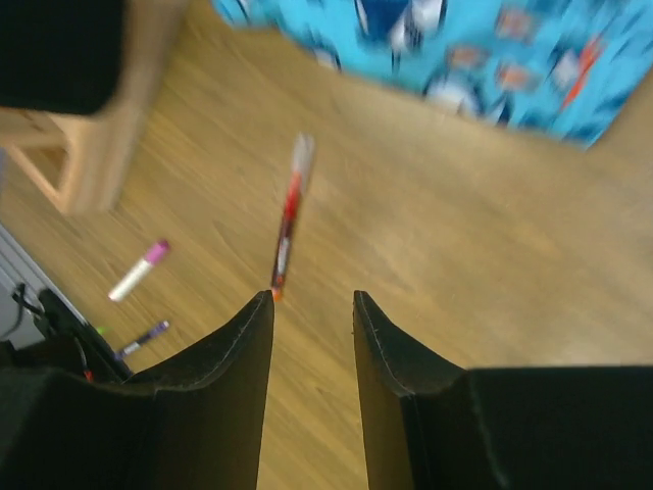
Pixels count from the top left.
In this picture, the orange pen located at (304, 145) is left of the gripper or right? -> My answer: left.
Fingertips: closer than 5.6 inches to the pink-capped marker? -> No.
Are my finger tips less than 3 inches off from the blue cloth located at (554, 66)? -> No.
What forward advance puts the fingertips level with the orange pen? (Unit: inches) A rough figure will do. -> I'd say 7 inches.
